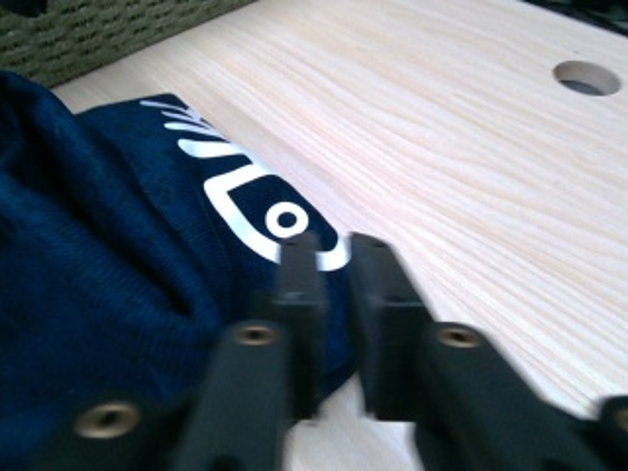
Query: please estimate depth for pixel [228, 260]
Answer in centimetres. Just the number.
Result: 18.3
Query: Pixel [597, 205] — depth in centimetres? Just the number.
Result: 27.2
Query: Which is closer to where the photo was taken from, the hat at [87, 256] or pixel [248, 65]?
Result: hat at [87, 256]
Query: How far away does pixel [401, 438] sit from the point where this was shot in centimetres? Just the number.
Result: 18.8
Query: Tell me the distance between the camera and pixel [621, 83]. Answer in centimetres. Just the number.
Result: 35.2
Query: Depth check: is pixel [354, 446] in front of pixel [187, 89] from the camera's point of view?
Result: yes
Query: dist pixel [401, 438] to the hat at [87, 256] in centimetres? Just the number.
Result: 14.9
